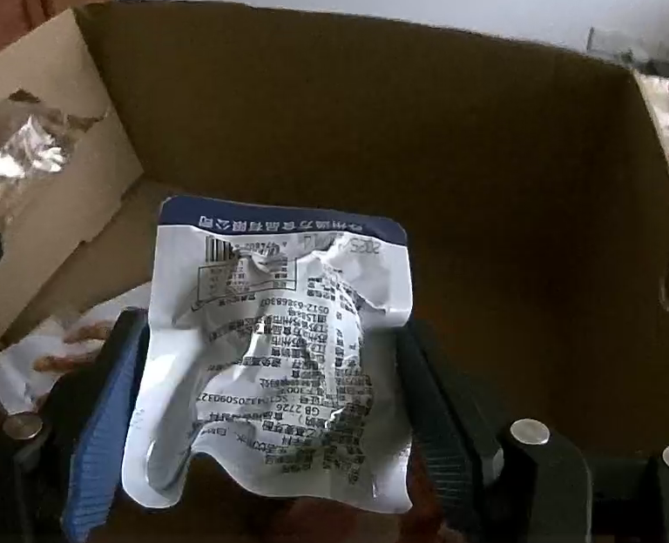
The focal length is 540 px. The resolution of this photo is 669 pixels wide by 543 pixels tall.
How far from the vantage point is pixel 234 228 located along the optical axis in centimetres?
13.7

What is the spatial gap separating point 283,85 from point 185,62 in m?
0.059

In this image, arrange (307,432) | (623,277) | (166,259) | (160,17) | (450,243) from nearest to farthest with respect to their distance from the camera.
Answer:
(307,432), (166,259), (623,277), (160,17), (450,243)

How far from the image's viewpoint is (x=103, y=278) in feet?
0.924

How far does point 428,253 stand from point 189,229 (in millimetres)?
187

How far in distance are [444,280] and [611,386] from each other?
131 millimetres

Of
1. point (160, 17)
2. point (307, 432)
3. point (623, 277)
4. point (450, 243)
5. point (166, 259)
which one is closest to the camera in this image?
point (307, 432)

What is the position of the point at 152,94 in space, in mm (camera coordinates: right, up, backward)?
(-108, 104, -291)

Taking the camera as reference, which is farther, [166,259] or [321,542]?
[321,542]

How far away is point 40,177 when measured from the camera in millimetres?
136

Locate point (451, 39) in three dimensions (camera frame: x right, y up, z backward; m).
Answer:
(0.055, 0.101, -0.220)

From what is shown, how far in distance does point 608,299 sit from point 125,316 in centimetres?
17.2

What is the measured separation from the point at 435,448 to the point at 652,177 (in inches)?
5.26

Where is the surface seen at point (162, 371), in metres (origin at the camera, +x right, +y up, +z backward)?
(-0.037, -0.023, -0.111)

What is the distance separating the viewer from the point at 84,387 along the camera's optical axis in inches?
3.44

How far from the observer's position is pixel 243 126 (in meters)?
0.288

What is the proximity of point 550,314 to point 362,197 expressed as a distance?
0.399ft

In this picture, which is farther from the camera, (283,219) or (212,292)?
(283,219)

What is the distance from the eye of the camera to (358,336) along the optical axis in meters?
0.118

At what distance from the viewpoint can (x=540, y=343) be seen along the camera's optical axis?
0.839ft

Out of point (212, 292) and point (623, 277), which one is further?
point (623, 277)

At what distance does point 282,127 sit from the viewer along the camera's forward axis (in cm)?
28.0

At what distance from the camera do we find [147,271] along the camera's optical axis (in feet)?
0.940
